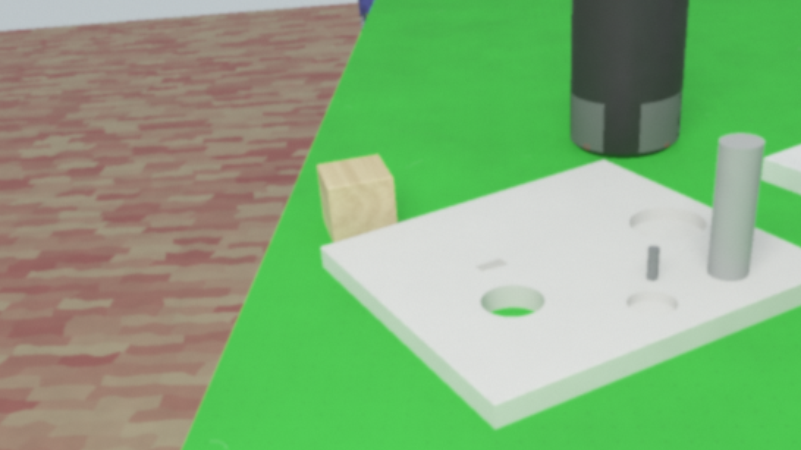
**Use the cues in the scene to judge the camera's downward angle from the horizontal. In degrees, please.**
About 26 degrees.

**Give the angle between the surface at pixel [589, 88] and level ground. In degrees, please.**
About 90 degrees.

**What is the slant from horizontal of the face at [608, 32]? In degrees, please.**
About 90 degrees.

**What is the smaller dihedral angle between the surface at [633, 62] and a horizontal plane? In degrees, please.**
About 90 degrees.

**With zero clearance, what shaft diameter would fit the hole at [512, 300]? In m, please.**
About 0.03 metres.

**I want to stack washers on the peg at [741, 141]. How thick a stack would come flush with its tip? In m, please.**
About 0.06 metres.

